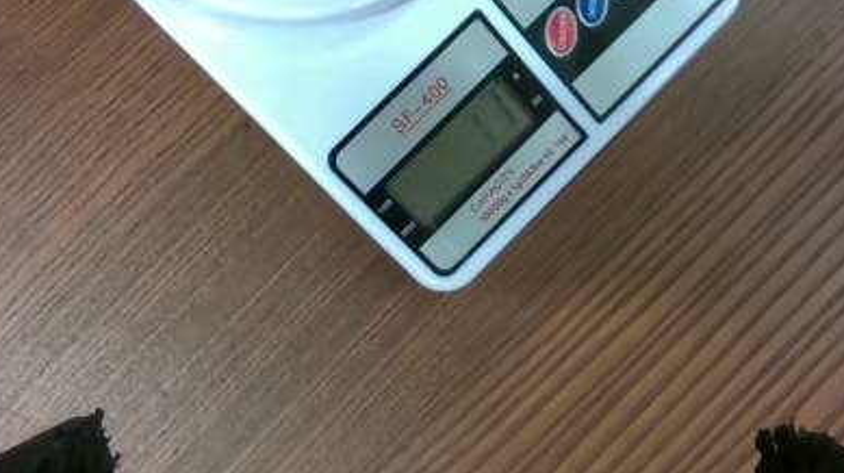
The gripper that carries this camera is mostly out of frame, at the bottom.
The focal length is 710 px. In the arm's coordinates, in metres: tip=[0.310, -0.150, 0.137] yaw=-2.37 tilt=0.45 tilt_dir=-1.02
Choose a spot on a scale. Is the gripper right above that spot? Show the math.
Scale: at (441, 40)
Where the gripper would land: (406, 300)
Offset right in the picture: about 0.009 m
Offset up in the picture: about 0.084 m
Picture right, in the arm's axes = (cos(yaw), sin(yaw)) = (cos(-2.37), sin(-2.37)) = (-0.717, -0.697)
Picture up, in the arm's axes = (-sin(yaw), cos(yaw)) = (0.697, -0.717)
Move = offset right * picture right + offset up * picture up = 0.009 * (-0.717, -0.697) + 0.084 * (0.697, -0.717) = (0.052, -0.067) m
New position = tip + move = (0.310, -0.150) + (0.052, -0.067) = (0.362, -0.217) m
Distance to move = sqrt(0.052^2 + (-0.067)^2) = 0.085 m
Lined up (within 0.02 m)? 0.085 >= 0.02, so no
